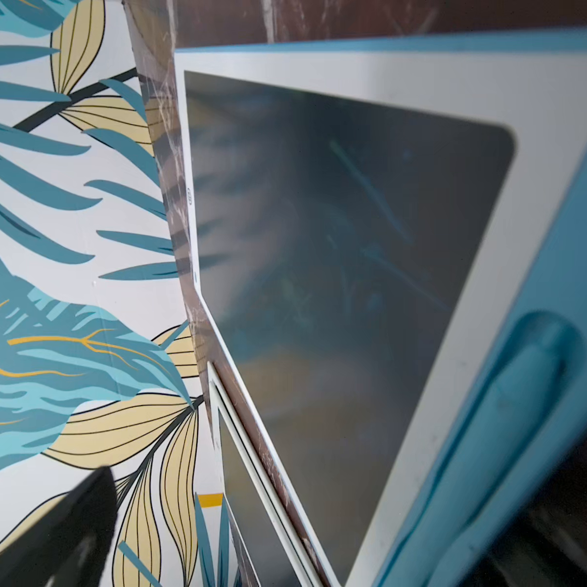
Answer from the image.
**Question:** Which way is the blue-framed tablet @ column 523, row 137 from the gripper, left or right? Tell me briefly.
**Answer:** Relative to the end effector, the blue-framed tablet @ column 523, row 137 falls on the right.

